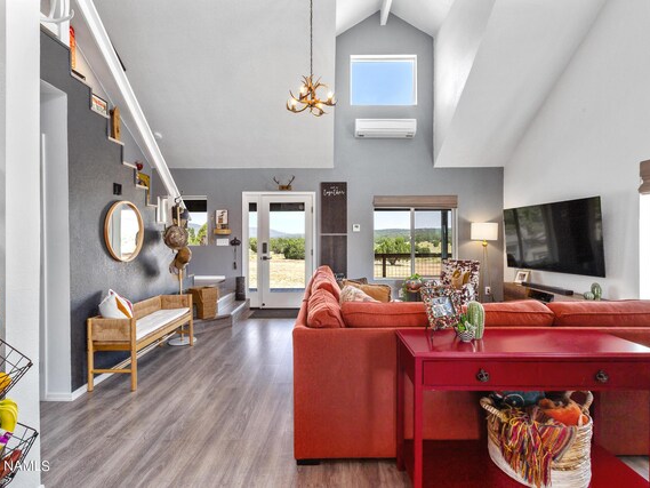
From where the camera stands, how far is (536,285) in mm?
5484

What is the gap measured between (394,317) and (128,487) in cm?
163

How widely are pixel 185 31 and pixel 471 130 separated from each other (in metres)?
4.37

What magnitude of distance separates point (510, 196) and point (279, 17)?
15.4ft

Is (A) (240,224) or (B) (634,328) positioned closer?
(B) (634,328)

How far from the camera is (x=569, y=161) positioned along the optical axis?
16.1ft

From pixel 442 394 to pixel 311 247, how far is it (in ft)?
16.3

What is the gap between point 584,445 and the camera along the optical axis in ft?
5.62

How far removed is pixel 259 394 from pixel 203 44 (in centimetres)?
454

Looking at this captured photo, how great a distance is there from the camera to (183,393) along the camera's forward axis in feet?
9.93

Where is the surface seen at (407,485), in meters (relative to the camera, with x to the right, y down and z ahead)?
(0.42, 1.24, 1.92)

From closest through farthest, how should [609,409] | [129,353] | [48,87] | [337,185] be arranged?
[609,409], [48,87], [129,353], [337,185]

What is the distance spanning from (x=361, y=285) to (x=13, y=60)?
3.64 metres

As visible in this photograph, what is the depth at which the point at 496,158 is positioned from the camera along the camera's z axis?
654 centimetres

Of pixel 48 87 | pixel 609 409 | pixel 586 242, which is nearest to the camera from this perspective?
pixel 609 409

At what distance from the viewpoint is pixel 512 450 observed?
1780 mm

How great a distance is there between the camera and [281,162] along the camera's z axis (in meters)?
6.73

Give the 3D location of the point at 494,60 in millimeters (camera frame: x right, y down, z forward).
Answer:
(2198, -2392, 4855)

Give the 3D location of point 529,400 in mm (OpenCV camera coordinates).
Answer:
(1062, 814, 1940)

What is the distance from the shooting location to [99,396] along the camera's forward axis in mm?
2979

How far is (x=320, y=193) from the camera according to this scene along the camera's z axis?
6.81 meters

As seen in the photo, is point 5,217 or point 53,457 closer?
point 5,217

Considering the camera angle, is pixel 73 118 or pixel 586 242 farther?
pixel 586 242
